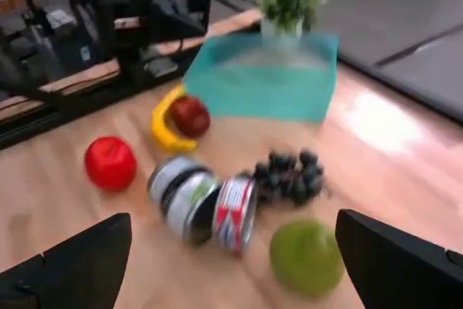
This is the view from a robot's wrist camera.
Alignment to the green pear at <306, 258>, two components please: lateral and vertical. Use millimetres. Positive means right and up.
(+81, -128)

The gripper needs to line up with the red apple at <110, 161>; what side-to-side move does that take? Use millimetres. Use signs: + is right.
-151

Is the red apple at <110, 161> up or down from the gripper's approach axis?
down

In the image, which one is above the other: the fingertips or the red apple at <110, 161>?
the red apple at <110, 161>

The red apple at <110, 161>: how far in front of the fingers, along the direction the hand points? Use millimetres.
326

